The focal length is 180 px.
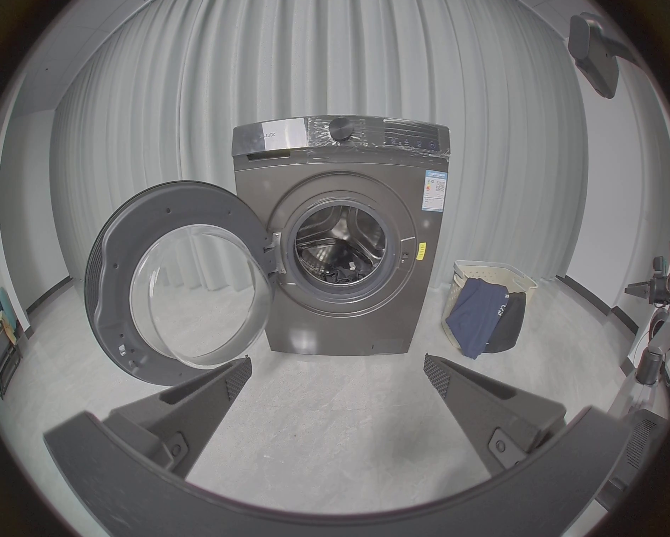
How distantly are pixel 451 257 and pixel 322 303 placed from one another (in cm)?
101.9

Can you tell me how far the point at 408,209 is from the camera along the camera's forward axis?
0.466 metres

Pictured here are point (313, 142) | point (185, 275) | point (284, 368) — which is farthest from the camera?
point (185, 275)

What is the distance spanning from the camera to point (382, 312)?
61.6 cm

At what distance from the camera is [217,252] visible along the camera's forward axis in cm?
107.3

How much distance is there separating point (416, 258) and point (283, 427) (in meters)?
0.684

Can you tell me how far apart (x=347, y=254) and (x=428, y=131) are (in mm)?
606

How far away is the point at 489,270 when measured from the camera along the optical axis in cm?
77.7

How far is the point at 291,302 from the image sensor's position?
610 mm

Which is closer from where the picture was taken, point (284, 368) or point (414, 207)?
point (414, 207)

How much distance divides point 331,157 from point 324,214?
1.097ft

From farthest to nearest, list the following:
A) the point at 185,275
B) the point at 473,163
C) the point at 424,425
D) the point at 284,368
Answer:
the point at 185,275
the point at 473,163
the point at 284,368
the point at 424,425

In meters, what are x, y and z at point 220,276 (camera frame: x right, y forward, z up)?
(-0.791, 1.142, -0.059)

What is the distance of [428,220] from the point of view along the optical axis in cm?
47.6

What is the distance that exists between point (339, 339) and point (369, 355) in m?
0.173

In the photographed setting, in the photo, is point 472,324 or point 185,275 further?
point 185,275

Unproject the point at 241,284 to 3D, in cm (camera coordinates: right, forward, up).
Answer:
(-62.8, 114.7, -10.9)

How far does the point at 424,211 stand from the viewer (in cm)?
46.5

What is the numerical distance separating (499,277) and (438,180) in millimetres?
747

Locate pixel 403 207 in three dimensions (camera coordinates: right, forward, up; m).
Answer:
(0.185, 0.469, 0.167)

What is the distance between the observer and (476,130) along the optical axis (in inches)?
29.73

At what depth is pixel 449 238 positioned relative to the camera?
1032mm
